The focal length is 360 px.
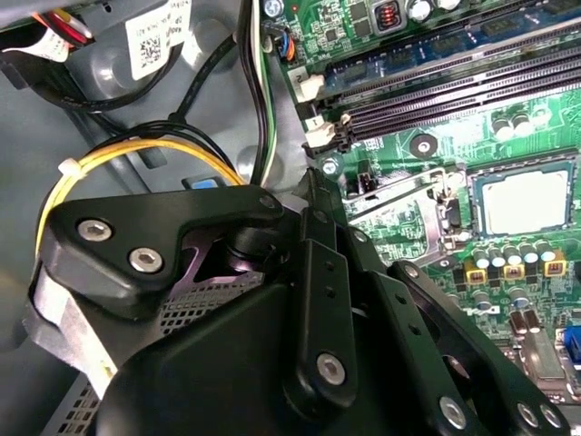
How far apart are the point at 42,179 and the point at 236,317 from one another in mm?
139

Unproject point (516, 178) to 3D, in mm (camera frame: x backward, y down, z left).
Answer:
(-154, -16, -98)

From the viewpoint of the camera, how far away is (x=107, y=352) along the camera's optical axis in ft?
0.213

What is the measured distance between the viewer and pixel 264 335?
0.073 metres

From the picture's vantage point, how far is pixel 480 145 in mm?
155

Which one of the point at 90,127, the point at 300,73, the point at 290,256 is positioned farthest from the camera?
the point at 90,127

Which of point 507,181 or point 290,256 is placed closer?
point 290,256

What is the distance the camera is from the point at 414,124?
0.493 ft

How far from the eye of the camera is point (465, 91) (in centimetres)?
13.7

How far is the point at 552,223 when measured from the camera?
166mm

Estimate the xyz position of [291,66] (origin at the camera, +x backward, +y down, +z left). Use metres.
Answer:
(-0.148, -0.061, -0.001)

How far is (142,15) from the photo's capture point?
7.0 cm

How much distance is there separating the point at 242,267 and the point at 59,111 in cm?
13.1

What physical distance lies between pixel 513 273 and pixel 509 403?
12.6 centimetres

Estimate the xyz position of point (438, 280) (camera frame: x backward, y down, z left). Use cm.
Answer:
(-21.1, 3.8, -8.7)

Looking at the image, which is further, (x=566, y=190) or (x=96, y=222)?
(x=566, y=190)

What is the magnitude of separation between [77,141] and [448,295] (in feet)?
0.729

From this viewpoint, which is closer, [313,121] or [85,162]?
[85,162]

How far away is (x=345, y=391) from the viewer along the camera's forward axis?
0.062 meters

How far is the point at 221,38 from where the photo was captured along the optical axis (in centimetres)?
15.7

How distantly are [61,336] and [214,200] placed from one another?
4.9cm

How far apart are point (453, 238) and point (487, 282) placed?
0.145ft

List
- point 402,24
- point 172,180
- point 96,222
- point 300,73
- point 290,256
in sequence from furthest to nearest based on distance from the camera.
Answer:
point 172,180, point 300,73, point 402,24, point 290,256, point 96,222
